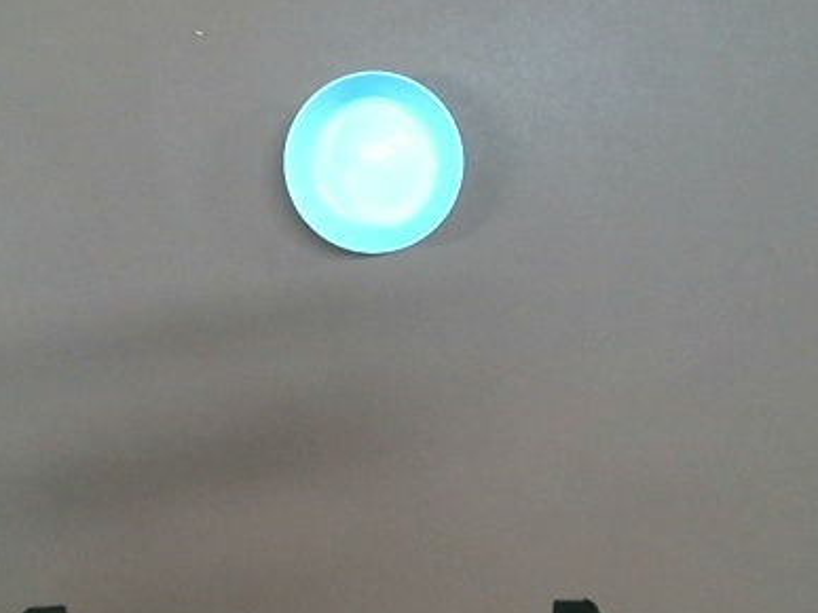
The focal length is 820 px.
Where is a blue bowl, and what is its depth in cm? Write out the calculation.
Position in the image: (373, 161)
Opposite edges: (373, 70), (373, 254)
Apparent span = 254 - 70 = 184 px
Real span ~ 12.5 cm
Distance from the camera = focal length * real span / apparent span = 820 * 12.5 / 184 = 55.7 cm
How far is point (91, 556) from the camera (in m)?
0.648
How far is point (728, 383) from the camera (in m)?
0.611
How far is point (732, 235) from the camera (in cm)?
59.3
